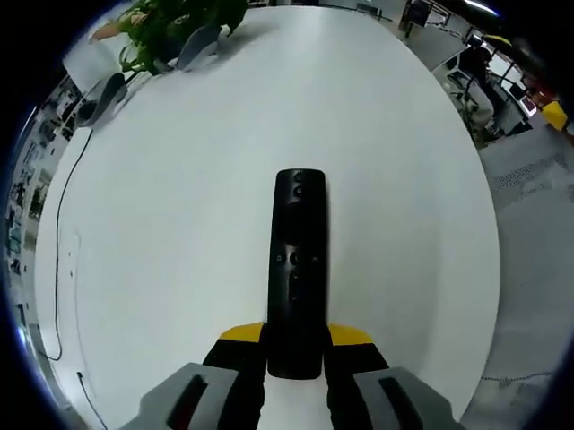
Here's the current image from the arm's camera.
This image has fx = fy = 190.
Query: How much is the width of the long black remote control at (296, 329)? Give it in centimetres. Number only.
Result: 4
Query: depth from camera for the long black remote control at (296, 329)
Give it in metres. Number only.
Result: 0.10
